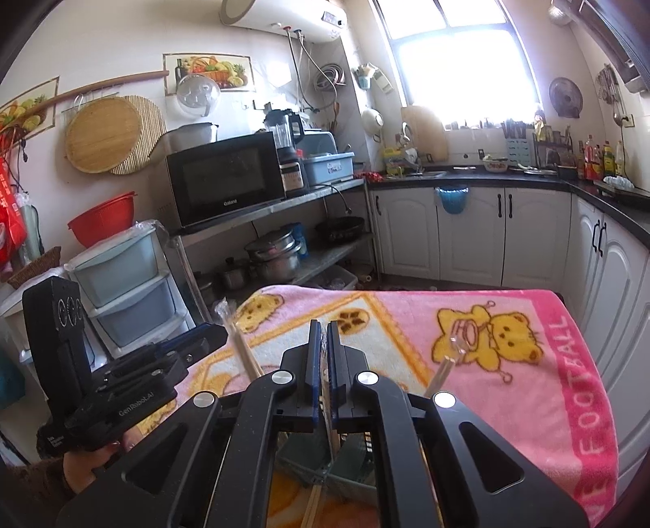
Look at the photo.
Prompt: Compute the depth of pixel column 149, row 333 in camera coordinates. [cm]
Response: Estimated at 67.9 cm.

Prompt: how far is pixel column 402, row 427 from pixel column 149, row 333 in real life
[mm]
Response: The distance is about 893 mm.

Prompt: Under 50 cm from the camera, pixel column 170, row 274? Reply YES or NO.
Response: NO

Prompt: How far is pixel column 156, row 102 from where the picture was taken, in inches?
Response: About 31.5 in.

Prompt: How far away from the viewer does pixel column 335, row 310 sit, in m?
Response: I'd say 0.565 m.

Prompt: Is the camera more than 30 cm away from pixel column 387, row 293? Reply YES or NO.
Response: YES

